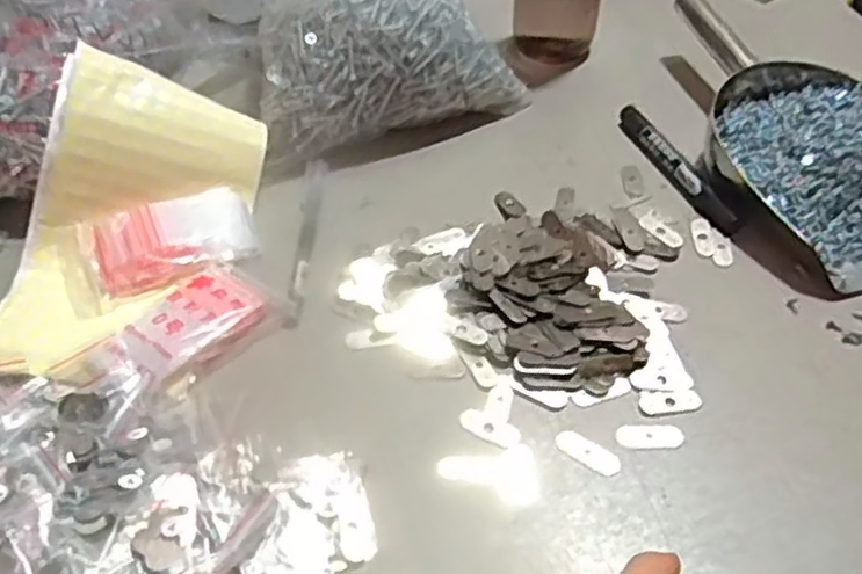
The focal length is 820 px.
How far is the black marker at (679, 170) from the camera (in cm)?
56.3
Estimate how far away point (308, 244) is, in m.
0.513
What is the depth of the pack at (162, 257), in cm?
50.2
